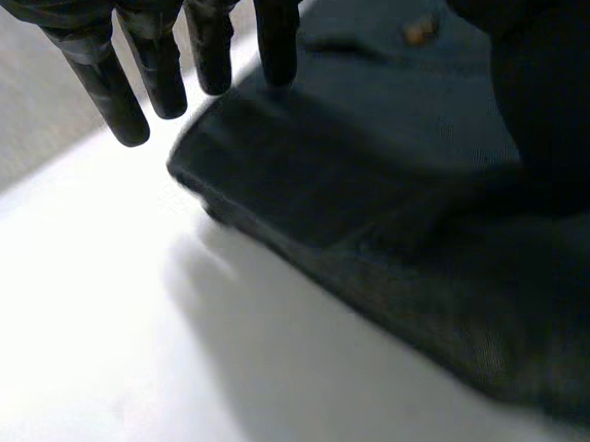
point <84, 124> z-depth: 57.6 cm
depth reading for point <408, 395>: 26.5 cm
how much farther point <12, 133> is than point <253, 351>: 22.3 cm
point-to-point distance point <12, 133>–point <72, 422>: 40.9 cm
